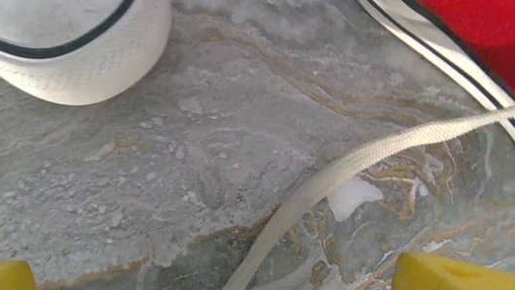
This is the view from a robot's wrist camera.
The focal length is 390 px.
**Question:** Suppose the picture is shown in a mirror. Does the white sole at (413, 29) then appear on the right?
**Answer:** No

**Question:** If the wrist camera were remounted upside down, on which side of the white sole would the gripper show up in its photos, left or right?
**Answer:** Right

